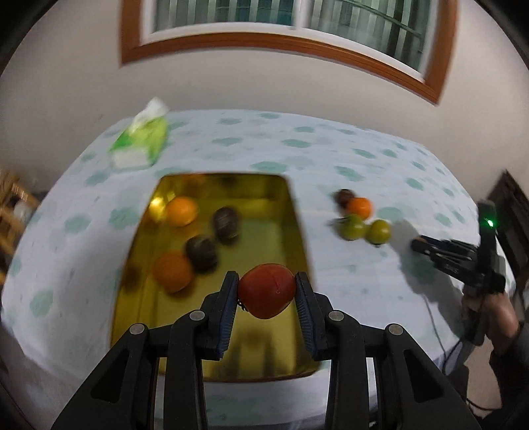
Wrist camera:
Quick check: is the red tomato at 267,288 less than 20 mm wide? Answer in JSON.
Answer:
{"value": false}
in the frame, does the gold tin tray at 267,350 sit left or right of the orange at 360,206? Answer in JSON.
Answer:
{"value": "left"}
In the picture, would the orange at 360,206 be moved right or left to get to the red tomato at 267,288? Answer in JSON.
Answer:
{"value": "left"}
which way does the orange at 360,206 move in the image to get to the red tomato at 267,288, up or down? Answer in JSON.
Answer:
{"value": "down"}
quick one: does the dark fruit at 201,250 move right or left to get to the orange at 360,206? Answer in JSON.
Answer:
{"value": "right"}
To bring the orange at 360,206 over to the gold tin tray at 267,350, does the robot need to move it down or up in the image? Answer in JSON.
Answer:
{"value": "down"}
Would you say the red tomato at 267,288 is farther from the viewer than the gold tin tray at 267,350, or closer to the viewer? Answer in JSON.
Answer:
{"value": "closer"}
